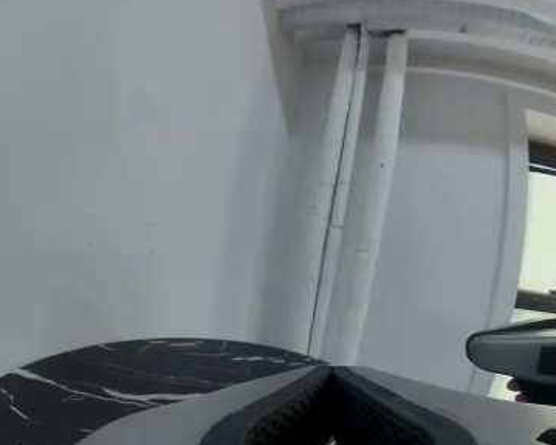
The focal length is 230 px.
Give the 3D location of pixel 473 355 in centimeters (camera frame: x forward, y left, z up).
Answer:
(11.8, -14.1, -9.7)

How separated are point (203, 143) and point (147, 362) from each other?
1.949ft

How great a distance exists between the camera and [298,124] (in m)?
1.126

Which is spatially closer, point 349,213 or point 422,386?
point 422,386

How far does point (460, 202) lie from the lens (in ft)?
2.519

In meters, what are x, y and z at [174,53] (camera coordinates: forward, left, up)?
(0.557, 0.285, 0.445)

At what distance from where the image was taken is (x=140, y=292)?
1.827ft

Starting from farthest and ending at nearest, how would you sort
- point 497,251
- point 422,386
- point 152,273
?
point 497,251
point 152,273
point 422,386

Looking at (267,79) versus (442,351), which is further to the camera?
(267,79)

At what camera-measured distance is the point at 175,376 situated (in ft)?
1.316

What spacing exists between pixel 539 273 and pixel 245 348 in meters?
1.452

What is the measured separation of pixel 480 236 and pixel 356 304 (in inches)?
22.99

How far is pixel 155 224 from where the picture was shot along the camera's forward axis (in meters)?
0.597

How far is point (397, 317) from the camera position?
80.9 centimetres

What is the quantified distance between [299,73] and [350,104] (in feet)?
1.569

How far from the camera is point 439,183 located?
0.816m

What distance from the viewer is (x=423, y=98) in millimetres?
888

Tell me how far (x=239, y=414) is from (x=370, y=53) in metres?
1.173

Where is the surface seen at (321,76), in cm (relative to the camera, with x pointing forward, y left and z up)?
(111.5, -19.6, 75.4)

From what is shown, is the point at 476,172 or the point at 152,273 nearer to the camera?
the point at 152,273

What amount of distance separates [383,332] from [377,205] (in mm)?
527

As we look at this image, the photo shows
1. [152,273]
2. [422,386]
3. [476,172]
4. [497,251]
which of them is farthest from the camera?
[476,172]

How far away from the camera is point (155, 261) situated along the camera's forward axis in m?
0.600
